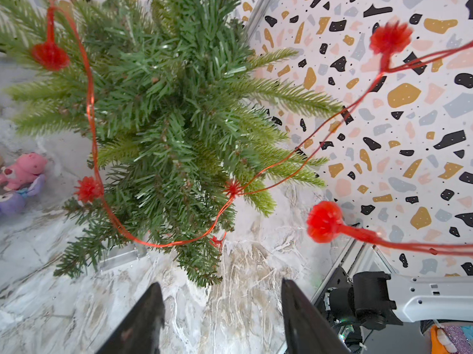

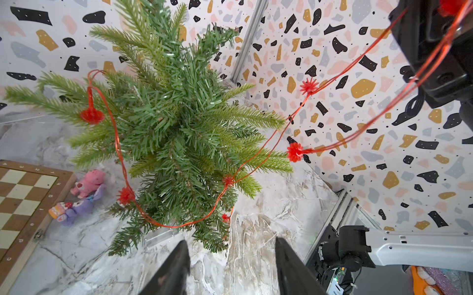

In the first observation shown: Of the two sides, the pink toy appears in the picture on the left.
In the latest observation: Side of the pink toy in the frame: left.
